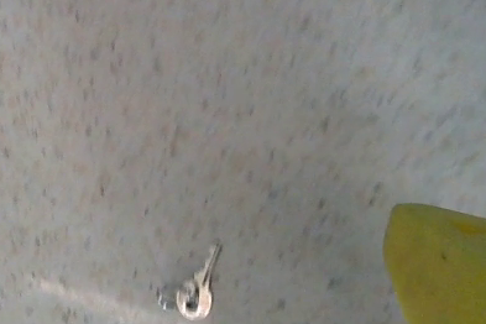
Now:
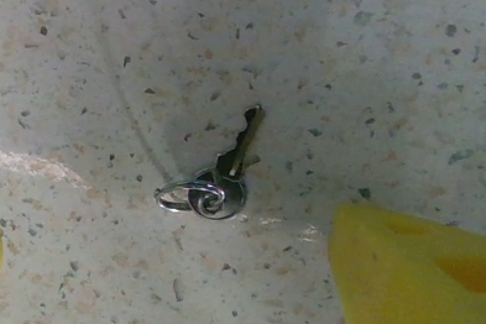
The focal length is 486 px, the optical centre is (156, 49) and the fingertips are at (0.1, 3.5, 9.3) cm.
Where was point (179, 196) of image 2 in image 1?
[172, 297]
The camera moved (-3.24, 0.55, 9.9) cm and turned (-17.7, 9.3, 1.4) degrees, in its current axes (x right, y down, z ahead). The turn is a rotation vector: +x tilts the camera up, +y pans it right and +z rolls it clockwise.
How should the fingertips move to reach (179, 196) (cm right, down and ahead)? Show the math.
Match in image 1: (172, 297)
Lens distortion: small
Corrected for the turn = (172, 297) rotated by (17.7, -9.3, -1.4) degrees = (98, 130)
Disparity in x = 98 - 179 = -81 px
Pixels from centre = 98 - 156 = -58 px
Depth = (focal length * move right - pixels from centre * move ahead) / disparity = (486 * (-3.24) - (-58) * 9.9) / (-81) = (-1574.64 - (-574.2)) / (-81) = -1000.44 / (-81) = 12.4 cm
Right of the camera = (x - centre x) * depth / focal length = (179 - 156) * 12.4 / 486 = 0.6 cm
Down from the camera = (y - centre y) * depth / focal length = (196 - 49) * 12.4 / 486 = 3.8 cm
From the fingertips = (right, down, depth) - fingertips = (0.6, 3.8, 12.4) - (0.1, 3.5, 9.3) = (0.5, 0.3, 3.1) cm
Between the fingers? no
